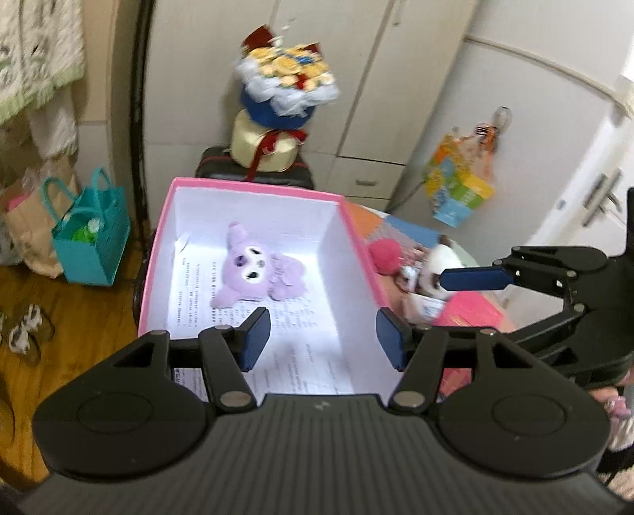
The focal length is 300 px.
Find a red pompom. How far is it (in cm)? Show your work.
Pixel: (384, 251)
Edges: (381, 239), (393, 274)
Apparent span = √((393 - 381)² + (274 - 239)²) = 37 px
Physical span ≈ 5.9 cm
Distance = focal length · physical span / apparent span = 300 · 5.9 / 37 = 47.8 cm
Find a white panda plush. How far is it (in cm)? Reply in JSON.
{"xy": [441, 258], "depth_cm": 40.3}
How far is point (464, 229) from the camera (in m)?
0.94
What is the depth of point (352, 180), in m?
1.22
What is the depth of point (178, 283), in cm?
32.4
